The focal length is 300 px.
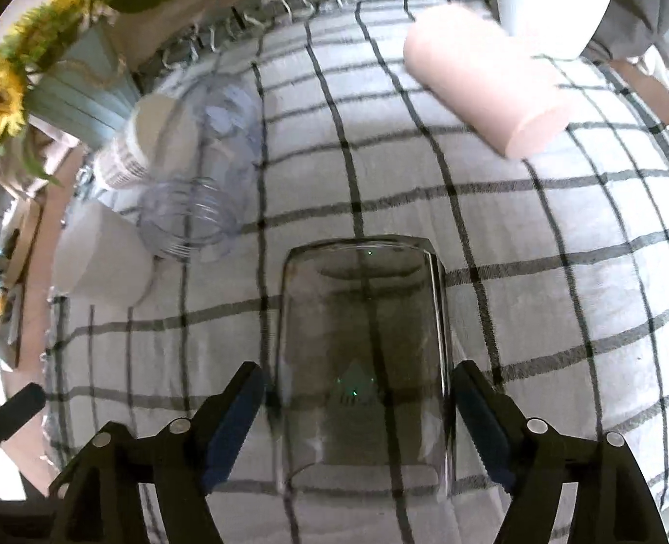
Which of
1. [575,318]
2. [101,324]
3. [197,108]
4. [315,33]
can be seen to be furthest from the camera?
[315,33]

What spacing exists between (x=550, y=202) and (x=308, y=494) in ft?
0.701

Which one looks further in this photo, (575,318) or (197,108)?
(197,108)

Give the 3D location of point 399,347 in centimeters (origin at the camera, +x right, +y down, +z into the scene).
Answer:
(2.9, 3.4, 12.9)

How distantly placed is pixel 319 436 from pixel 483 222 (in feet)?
0.461

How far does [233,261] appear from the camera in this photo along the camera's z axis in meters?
0.178

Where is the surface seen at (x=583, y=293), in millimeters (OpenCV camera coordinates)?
(136, 10, 122)

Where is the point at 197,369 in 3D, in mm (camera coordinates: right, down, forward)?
(-83, 57, 159)

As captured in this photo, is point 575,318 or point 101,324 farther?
point 101,324

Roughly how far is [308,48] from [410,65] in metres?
0.141

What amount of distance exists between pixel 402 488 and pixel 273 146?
0.229m

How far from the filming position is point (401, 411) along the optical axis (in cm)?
12.5

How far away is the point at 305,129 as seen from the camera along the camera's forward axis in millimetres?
203

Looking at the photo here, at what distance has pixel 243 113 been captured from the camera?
0.526 feet

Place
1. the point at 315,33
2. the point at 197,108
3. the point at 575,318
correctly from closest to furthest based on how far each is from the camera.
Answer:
the point at 575,318 < the point at 197,108 < the point at 315,33

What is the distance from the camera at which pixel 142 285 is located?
7.12 inches

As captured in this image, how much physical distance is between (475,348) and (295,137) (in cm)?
18.2

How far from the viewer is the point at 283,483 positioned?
0.126m

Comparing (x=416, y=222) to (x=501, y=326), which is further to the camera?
(x=416, y=222)

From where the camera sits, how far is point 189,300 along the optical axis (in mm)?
176

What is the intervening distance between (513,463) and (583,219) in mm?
157

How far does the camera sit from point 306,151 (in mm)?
195

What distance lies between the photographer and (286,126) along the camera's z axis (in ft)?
0.688
